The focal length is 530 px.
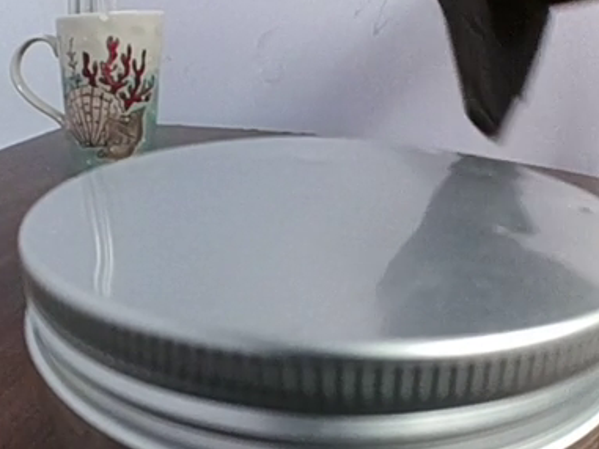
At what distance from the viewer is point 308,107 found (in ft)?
2.226

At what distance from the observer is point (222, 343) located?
0.141 ft

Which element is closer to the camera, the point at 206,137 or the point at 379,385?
the point at 379,385

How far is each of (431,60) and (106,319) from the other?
25.02 inches

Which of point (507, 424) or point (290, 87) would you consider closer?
point (507, 424)

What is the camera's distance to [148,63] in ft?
1.348

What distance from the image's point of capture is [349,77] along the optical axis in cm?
65.1

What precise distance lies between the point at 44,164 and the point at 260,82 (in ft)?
1.011

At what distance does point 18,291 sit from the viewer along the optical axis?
243 millimetres

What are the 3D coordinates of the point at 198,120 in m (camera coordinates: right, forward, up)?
(-0.140, 0.723, 0.147)

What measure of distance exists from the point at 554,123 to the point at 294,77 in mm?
332

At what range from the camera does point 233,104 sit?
702 mm

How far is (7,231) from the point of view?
31.7 centimetres

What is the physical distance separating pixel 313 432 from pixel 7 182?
46.6 centimetres

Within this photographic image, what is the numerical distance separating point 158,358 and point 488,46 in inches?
4.52

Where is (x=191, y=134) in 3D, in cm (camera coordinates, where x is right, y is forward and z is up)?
(-12.8, 61.3, 10.8)

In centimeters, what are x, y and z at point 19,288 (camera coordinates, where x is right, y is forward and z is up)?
(-14.5, 24.7, -2.9)

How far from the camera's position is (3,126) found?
584 mm

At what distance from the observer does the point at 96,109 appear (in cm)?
40.0

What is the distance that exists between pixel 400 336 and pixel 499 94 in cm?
10.3

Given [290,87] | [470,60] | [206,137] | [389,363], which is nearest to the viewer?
[389,363]

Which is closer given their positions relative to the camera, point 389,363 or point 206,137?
point 389,363

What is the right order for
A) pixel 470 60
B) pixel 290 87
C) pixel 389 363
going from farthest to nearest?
pixel 290 87 > pixel 470 60 > pixel 389 363
